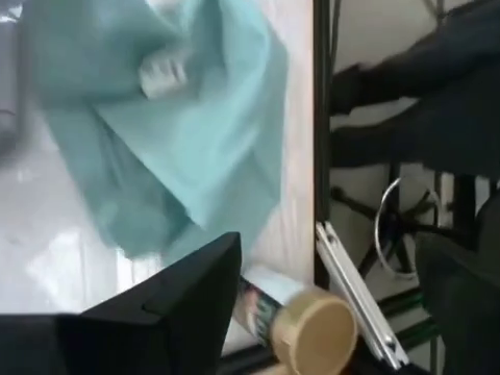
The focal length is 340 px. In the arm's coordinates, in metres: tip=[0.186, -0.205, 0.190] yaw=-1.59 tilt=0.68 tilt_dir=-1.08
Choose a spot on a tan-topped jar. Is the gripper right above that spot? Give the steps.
Tan-topped jar: at (315, 332)
Where the gripper would land: (196, 214)
Offset right in the picture ~ 0.068 m
Offset up in the picture ~ -0.083 m
Picture right, in the arm's axes = (cos(yaw), sin(yaw)) = (cos(-1.59), sin(-1.59)) = (-0.019, -1.000)
Picture up, in the arm's axes = (-sin(yaw), cos(yaw)) = (1.000, -0.019)
Move = offset right * picture right + offset up * picture up = 0.068 * (-0.019, -1.000) + (-0.083) * (1.000, -0.019) = (-0.084, -0.066) m
New position = tip + move = (0.186, -0.205) + (-0.084, -0.066) = (0.102, -0.271) m
Length of the move = sqrt((-0.084)**2 + (-0.066)**2) = 0.107 m
Lined up (within 0.02 m)? 0.107 >= 0.02, so no
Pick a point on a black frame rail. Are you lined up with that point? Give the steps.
Black frame rail: at (321, 156)
Where the gripper would land: (196, 214)
Offset right in the picture ~ 0.154 m
Offset up in the picture ~ 0.047 m
Picture right, in the arm's axes = (cos(yaw), sin(yaw)) = (cos(-1.59), sin(-1.59)) = (-0.019, -1.000)
Picture up, in the arm's axes = (-sin(yaw), cos(yaw)) = (1.000, -0.019)
Move = offset right * picture right + offset up * picture up = 0.154 * (-0.019, -1.000) + 0.047 * (1.000, -0.019) = (0.044, -0.155) m
New position = tip + move = (0.186, -0.205) + (0.044, -0.155) = (0.230, -0.360) m
Length of the move = sqrt(0.044**2 + (-0.155)**2) = 0.161 m
Lined up (within 0.02 m)? 0.161 >= 0.02, so no
